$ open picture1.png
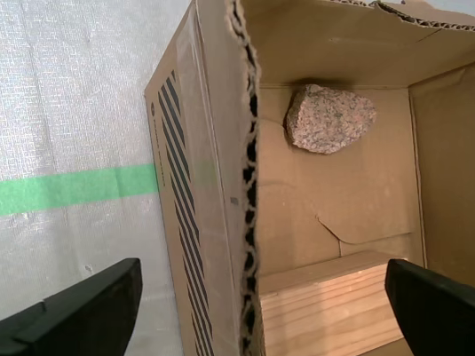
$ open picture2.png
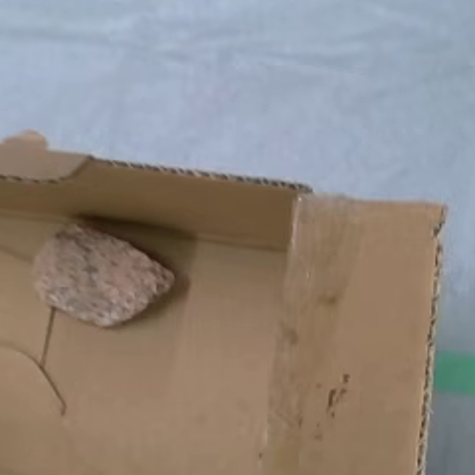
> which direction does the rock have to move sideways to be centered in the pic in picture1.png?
left
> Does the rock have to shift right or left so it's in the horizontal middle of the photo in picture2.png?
right
